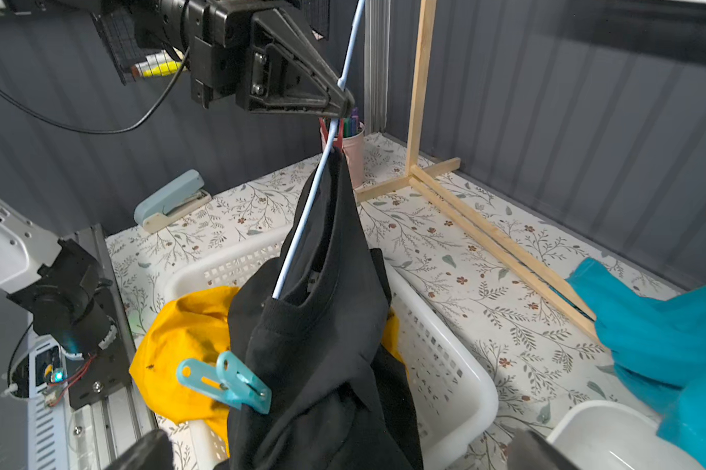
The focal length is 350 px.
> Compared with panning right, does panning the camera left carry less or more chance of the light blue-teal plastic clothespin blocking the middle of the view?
More
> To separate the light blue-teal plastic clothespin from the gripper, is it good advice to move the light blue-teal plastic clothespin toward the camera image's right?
No
